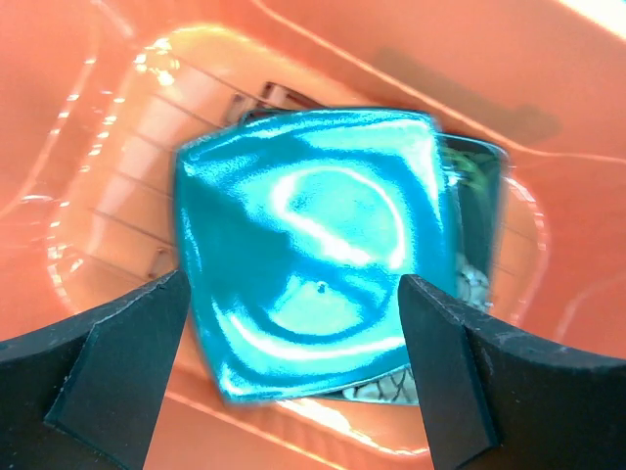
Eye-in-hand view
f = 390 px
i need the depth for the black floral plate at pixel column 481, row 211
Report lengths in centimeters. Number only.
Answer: 27.8
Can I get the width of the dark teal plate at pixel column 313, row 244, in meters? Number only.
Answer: 0.170
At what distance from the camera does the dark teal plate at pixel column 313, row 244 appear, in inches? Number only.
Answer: 9.0
